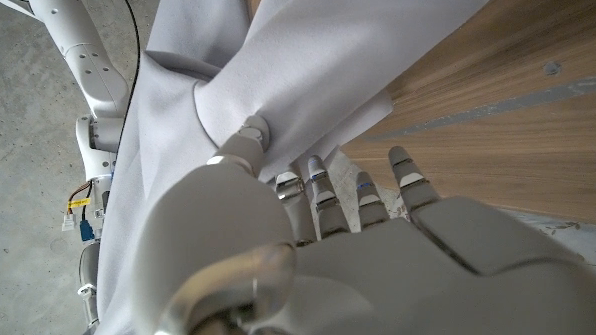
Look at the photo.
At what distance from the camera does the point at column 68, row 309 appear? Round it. about 0.67 meters
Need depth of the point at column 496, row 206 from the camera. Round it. about 0.51 meters
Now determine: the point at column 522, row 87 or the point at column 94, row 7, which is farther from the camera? the point at column 94, row 7
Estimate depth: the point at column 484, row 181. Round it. about 0.47 meters
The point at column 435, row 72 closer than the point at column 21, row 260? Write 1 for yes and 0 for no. 1
